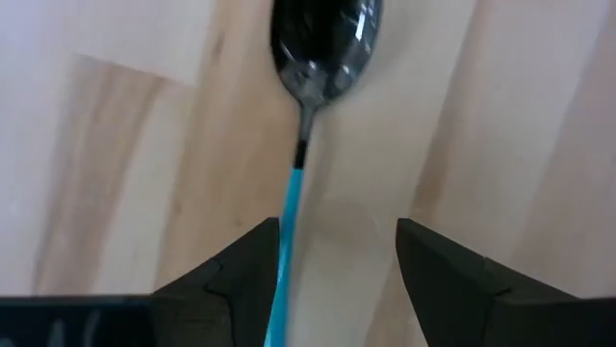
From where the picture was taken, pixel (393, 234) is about 12.1 centimeters away.
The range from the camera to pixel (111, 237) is 11.6 centimeters.
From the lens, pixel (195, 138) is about 11.1 centimeters away.
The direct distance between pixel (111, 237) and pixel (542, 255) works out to 17.0 centimeters.
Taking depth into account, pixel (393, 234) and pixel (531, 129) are 6.6 centimeters apart.
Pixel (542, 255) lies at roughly 12.6 centimeters from the camera.
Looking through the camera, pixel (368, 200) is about 11.8 centimeters away.
